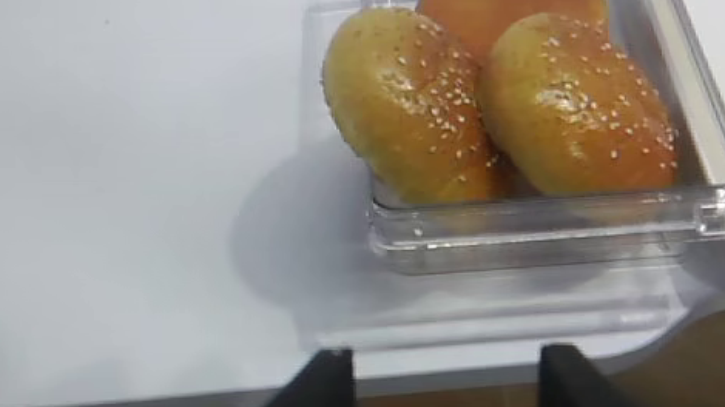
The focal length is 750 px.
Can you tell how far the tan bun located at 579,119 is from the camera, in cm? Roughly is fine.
Somewhere near 25 cm.

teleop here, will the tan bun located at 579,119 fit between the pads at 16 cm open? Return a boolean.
true

